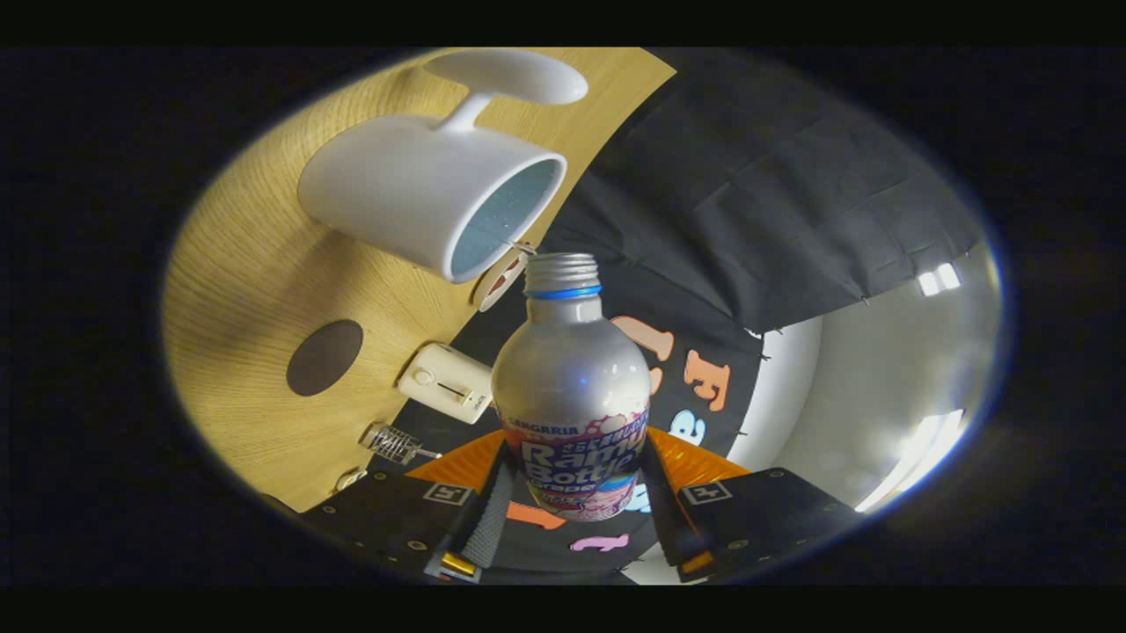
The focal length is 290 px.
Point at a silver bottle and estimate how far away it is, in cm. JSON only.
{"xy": [568, 370], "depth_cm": 9.3}
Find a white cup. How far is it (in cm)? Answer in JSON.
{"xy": [435, 187], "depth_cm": 6.8}
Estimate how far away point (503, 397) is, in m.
0.101
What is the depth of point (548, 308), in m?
0.100
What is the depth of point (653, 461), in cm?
11.0
